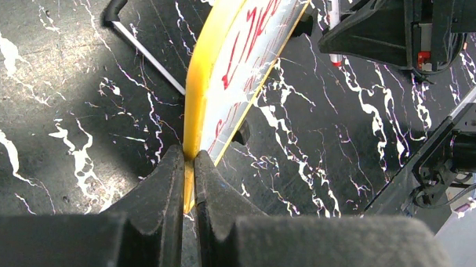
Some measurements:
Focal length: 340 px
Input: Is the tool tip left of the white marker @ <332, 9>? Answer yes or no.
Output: Yes
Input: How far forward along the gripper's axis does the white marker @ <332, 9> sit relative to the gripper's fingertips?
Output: It's 17.0 cm.
